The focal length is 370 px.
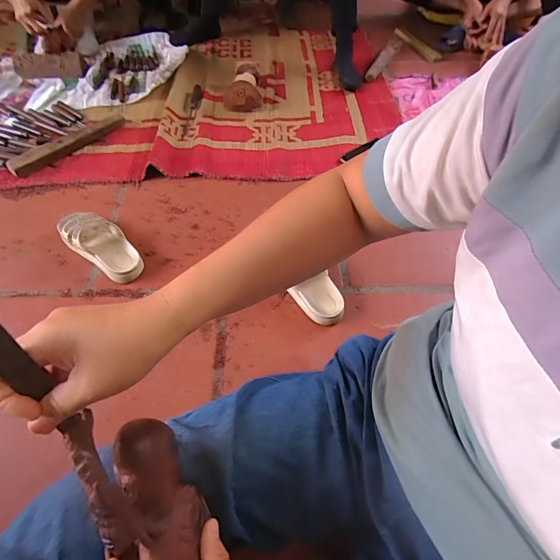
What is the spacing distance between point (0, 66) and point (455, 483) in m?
1.59

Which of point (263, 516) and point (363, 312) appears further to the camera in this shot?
point (363, 312)

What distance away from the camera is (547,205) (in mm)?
187

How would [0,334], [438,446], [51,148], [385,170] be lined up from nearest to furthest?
[0,334] → [385,170] → [438,446] → [51,148]

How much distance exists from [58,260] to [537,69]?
0.81m

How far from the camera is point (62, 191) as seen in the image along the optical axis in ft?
2.76

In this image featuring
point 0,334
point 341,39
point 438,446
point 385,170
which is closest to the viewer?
point 0,334

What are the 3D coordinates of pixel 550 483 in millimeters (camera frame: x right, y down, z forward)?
(148, 111, 211)

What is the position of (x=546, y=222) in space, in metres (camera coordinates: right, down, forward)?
(0.134, -0.029, 0.189)

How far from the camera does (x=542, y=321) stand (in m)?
0.20

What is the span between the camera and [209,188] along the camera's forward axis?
2.880 feet

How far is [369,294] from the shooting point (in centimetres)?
73.0

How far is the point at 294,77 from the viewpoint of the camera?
123.0 cm

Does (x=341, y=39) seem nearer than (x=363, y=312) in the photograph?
No

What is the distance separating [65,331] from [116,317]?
0.102 feet

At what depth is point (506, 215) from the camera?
7.97 inches

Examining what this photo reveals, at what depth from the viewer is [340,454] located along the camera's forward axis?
0.38 metres

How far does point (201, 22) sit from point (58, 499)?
150.5 centimetres

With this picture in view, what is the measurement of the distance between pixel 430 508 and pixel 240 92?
3.442ft

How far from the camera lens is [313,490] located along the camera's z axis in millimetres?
369

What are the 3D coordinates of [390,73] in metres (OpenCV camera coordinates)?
(0.366, -0.687, 1.203)

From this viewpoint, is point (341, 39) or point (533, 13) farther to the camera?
point (533, 13)

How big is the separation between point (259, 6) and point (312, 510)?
1823 millimetres
